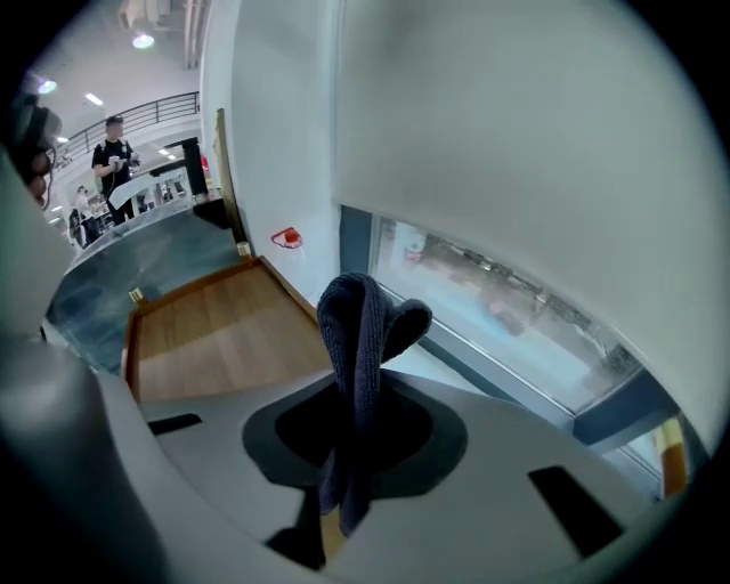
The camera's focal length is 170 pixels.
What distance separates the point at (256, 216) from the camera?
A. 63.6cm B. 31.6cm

B.

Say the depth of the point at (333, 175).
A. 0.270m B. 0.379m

B.

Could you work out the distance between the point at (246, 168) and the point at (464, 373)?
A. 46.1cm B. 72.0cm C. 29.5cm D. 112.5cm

B.

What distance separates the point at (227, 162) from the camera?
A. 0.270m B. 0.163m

A.

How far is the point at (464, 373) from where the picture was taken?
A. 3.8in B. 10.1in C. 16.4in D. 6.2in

C.

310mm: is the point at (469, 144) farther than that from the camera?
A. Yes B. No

B.

